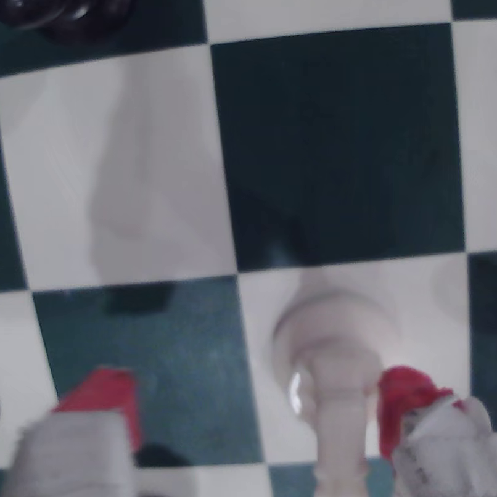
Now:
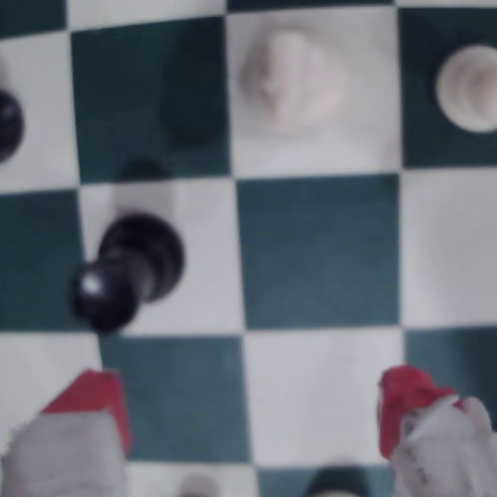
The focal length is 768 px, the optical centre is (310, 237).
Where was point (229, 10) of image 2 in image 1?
[245, 273]
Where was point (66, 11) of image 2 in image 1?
[22, 270]
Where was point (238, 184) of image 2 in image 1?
[274, 472]
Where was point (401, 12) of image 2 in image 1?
[479, 264]
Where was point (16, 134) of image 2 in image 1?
out of view
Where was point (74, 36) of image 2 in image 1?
[38, 302]
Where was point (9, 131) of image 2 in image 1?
out of view
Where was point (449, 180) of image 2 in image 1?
out of view
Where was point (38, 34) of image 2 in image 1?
out of view
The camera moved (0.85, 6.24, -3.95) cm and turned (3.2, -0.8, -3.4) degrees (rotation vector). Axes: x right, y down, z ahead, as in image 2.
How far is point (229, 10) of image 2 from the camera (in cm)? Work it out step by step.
In image 1: (245, 273)
Lens distortion: too large to triangulate
Depth by eye ≈ 16.1 cm
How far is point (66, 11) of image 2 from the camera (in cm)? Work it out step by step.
In image 1: (22, 270)
Lens distortion: too large to triangulate
Depth by eye ≈ 16.3 cm
